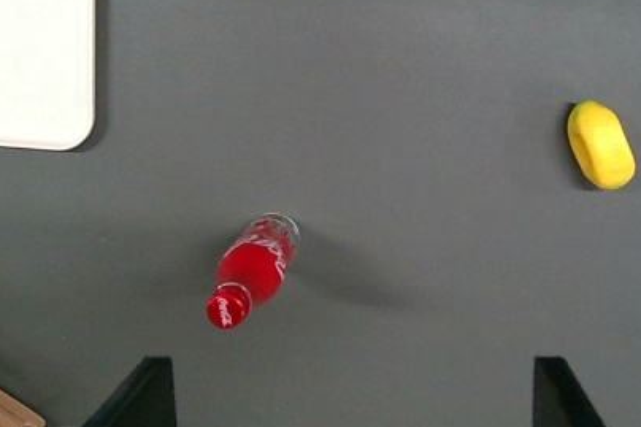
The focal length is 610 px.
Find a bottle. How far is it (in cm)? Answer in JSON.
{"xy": [253, 269], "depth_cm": 47.3}
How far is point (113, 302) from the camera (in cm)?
62.0
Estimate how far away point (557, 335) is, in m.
0.630
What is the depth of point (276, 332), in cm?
62.6
